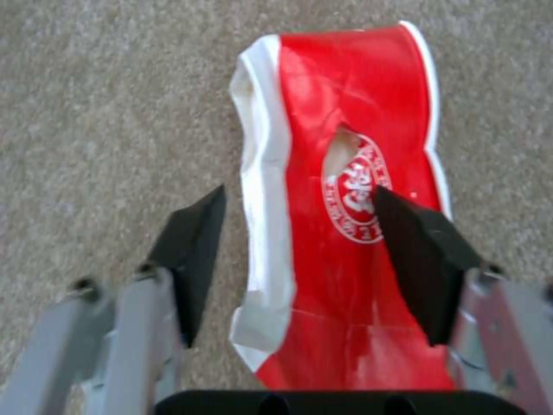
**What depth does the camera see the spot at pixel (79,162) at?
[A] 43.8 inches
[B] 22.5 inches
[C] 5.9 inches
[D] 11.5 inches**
C

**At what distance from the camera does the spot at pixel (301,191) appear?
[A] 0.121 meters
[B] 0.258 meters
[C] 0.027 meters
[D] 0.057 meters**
A

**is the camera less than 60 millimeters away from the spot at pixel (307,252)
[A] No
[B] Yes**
A

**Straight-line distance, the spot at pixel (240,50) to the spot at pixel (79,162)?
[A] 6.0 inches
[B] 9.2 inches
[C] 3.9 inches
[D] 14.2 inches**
C

